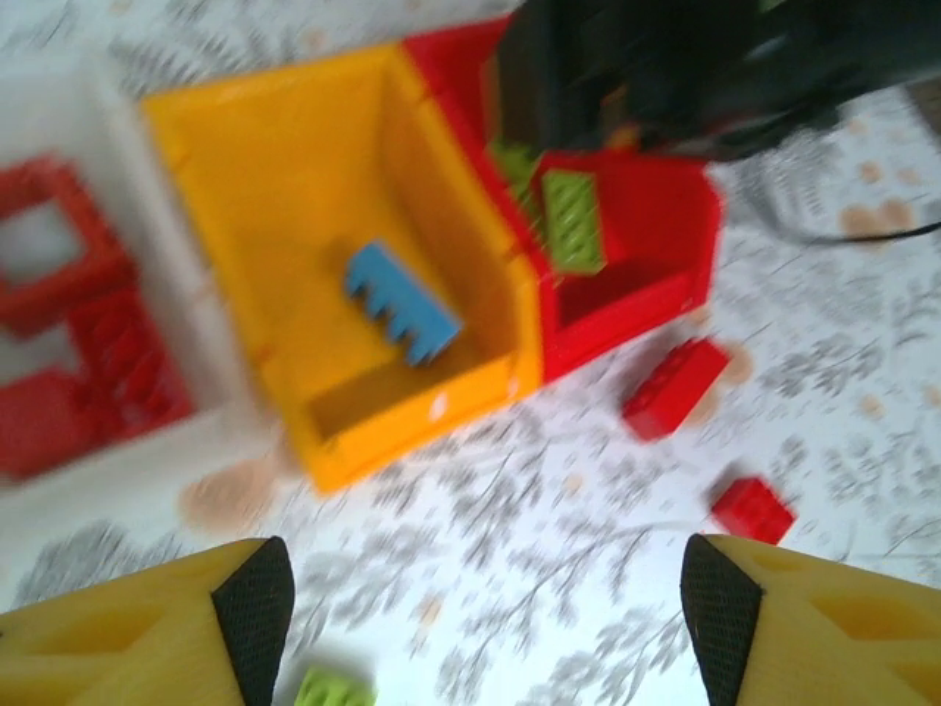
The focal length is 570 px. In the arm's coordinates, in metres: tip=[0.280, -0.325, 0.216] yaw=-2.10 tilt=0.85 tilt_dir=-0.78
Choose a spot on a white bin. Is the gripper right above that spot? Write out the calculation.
White bin: at (88, 133)
Where the gripper would land: (374, 568)
Gap right in the image ~ -0.144 m
Gap up in the image ~ 0.187 m
Image right, in the arm's axes = (cos(yaw), sin(yaw)) = (cos(-2.10), sin(-2.10)) = (-0.505, -0.863)
Image up, in the arm's axes = (-sin(yaw), cos(yaw)) = (0.863, -0.505)
Move = gap right * image right + gap up * image up = -0.144 * (-0.505, -0.863) + 0.187 * (0.863, -0.505) = (0.234, 0.030) m
Goal = tip + move = (0.280, -0.325) + (0.234, 0.030) = (0.514, -0.295) m
Length of the move = sqrt(0.234**2 + 0.030**2) = 0.236 m
Lined up (within 0.02 m)? 0.236 >= 0.02, so no
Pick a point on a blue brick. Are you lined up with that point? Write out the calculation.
Blue brick: at (400, 302)
Where the gripper would land: (374, 568)
Gap right in the image ~ 0.003 m
Gap up in the image ~ 0.123 m
Image right, in the arm's axes = (cos(yaw), sin(yaw)) = (cos(-2.10), sin(-2.10)) = (-0.505, -0.863)
Image up, in the arm's axes = (-sin(yaw), cos(yaw)) = (0.863, -0.505)
Move = gap right * image right + gap up * image up = 0.003 * (-0.505, -0.863) + 0.123 * (0.863, -0.505) = (0.105, -0.065) m
Goal = tip + move = (0.280, -0.325) + (0.105, -0.065) = (0.385, -0.390) m
Length of the move = sqrt(0.105**2 + (-0.065)**2) = 0.123 m
Lined up (within 0.02 m)? 0.123 >= 0.02, so no
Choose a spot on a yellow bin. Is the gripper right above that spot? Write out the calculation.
Yellow bin: at (296, 163)
Where the gripper would land: (374, 568)
Gap right in the image ~ -0.055 m
Gap up in the image ~ 0.202 m
Image right, in the arm's axes = (cos(yaw), sin(yaw)) = (cos(-2.10), sin(-2.10)) = (-0.505, -0.863)
Image up, in the arm's axes = (-sin(yaw), cos(yaw)) = (0.863, -0.505)
Move = gap right * image right + gap up * image up = -0.055 * (-0.505, -0.863) + 0.202 * (0.863, -0.505) = (0.202, -0.055) m
Goal = tip + move = (0.280, -0.325) + (0.202, -0.055) = (0.482, -0.380) m
Length of the move = sqrt(0.202**2 + (-0.055)**2) = 0.209 m
Lined up (within 0.02 m)? 0.209 >= 0.02, so no
